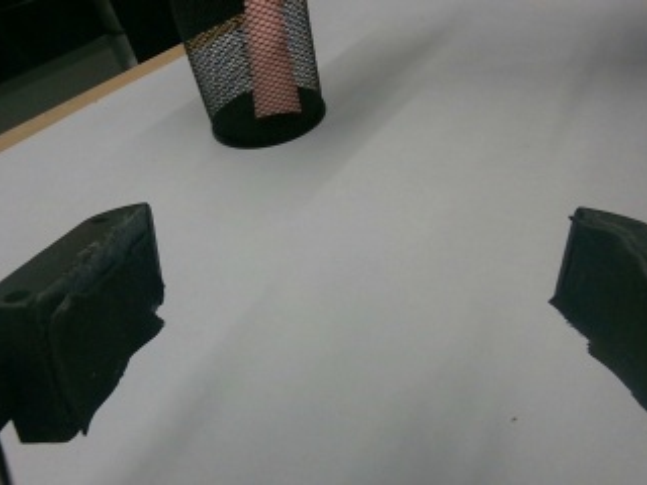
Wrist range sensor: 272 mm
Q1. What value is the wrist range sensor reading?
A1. 272 mm

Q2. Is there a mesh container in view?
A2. Yes, a black mesh container is standing near the top of the photo.

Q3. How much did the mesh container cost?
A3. I can't tell from the photo what the mesh container cost.

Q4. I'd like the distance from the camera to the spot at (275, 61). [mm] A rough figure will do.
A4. 265 mm

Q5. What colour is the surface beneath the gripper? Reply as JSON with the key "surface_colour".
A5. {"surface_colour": "white"}

